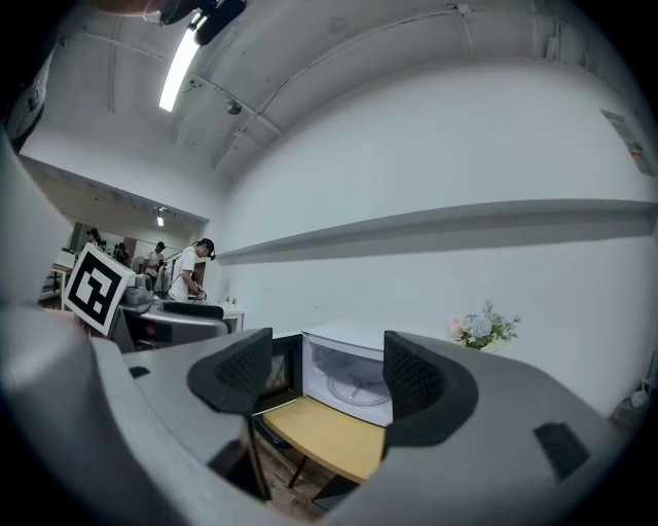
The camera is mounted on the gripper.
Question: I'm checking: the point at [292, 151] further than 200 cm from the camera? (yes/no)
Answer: No.

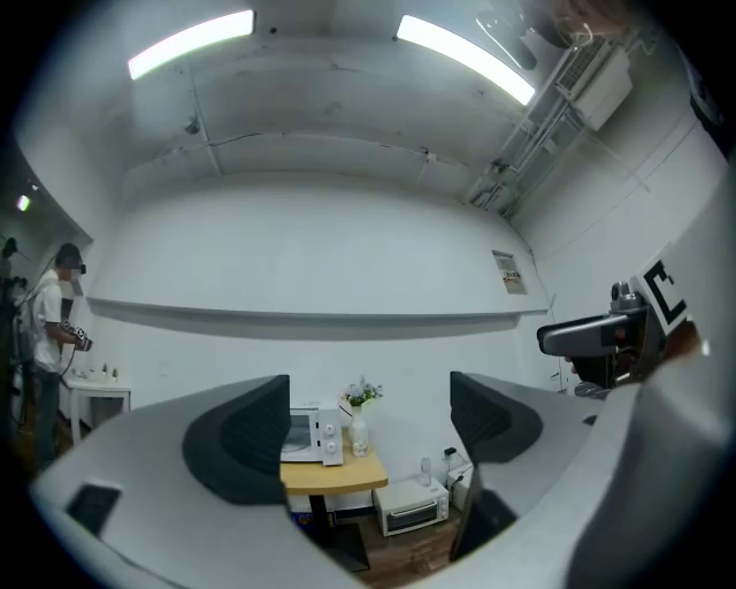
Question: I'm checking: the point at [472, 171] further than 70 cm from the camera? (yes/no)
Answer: Yes.

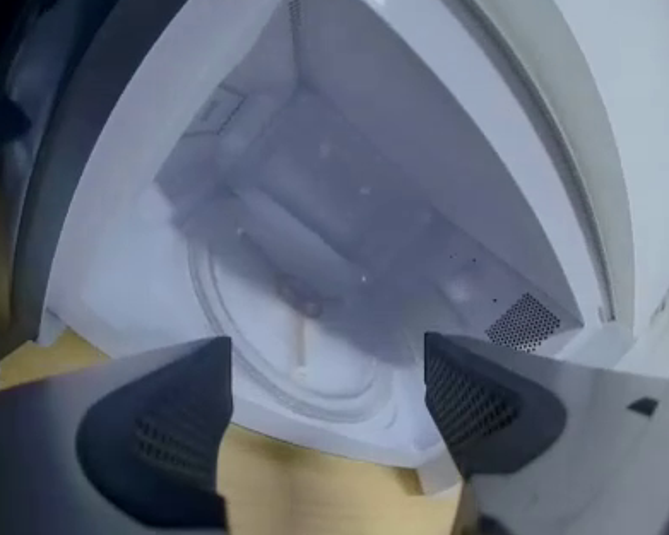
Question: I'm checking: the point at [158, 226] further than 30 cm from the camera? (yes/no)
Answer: No.

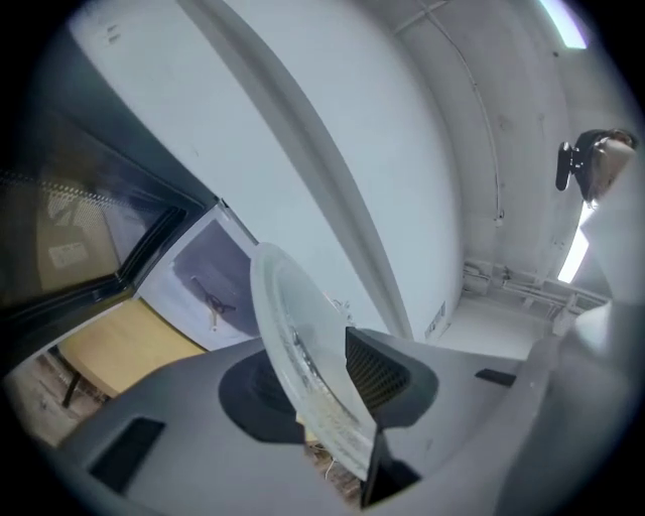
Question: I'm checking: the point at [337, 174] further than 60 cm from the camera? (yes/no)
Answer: Yes.

